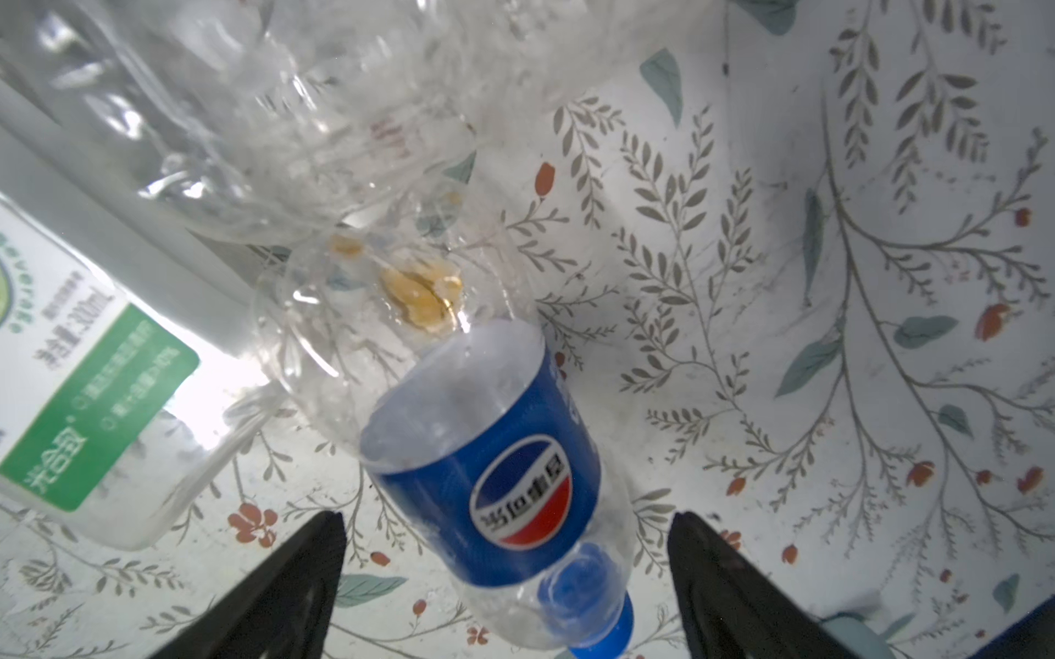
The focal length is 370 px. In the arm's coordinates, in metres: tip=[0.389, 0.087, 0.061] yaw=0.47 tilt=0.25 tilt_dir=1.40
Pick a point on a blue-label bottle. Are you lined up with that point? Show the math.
Blue-label bottle: at (503, 457)
Where the gripper would land: (504, 532)
Offset right in the picture ~ -0.002 m
Offset up in the picture ~ 0.026 m
Picture right, in the arm's axes = (cos(yaw), sin(yaw)) = (cos(0.47), sin(0.47)) = (0.892, 0.453)
Picture up, in the arm's axes = (-sin(yaw), cos(yaw)) = (-0.453, 0.892)
Move = offset right * picture right + offset up * picture up = -0.002 * (0.892, 0.453) + 0.026 * (-0.453, 0.892) = (-0.014, 0.022) m
New position = tip + move = (0.389, 0.087) + (-0.014, 0.022) = (0.375, 0.109) m
Length of the move = sqrt((-0.014)**2 + 0.022**2) = 0.026 m
Lined up (within 0.02 m)? 0.026 >= 0.02, so no
